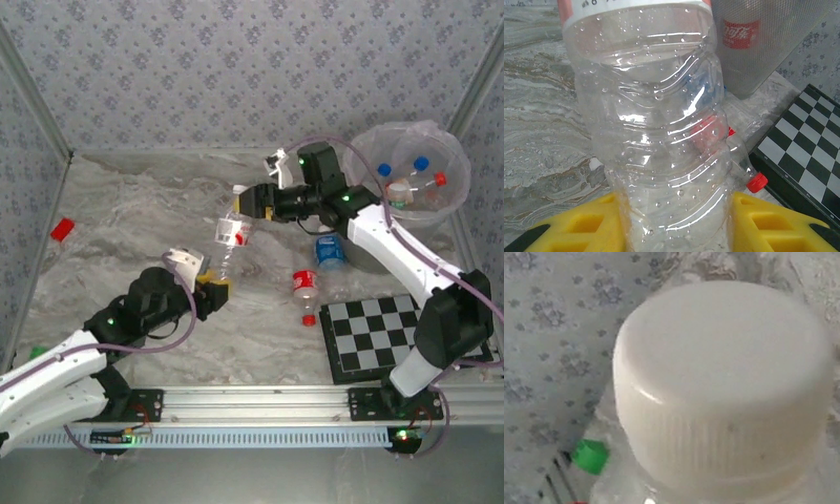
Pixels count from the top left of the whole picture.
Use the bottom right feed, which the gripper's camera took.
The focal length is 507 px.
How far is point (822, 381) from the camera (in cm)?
7.9
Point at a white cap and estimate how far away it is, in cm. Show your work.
Pixel: (724, 379)
Endpoints: (614, 388), (831, 388)
Size in pixels = 831 - 614 = 217 px
Real size ≈ 3.5 cm
Distance = focal length × real size / size in pixels = 507 × 3.5 / 217 = 8.2 cm
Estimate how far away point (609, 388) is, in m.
0.69
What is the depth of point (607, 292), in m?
0.70
